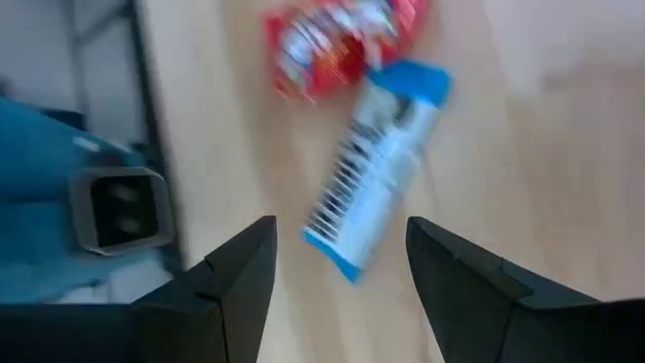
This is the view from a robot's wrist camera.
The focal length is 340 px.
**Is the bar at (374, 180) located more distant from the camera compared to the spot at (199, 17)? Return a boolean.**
False

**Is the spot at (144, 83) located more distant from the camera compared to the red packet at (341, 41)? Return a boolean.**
True

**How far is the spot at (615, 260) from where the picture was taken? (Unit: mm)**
Estimated at 107 mm.

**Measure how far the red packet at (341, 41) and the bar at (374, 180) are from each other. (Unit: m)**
My estimate is 0.057 m.

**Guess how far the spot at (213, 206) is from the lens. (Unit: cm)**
19.2 cm, roughly.

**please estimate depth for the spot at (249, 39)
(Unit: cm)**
Roughly 17.6 cm.

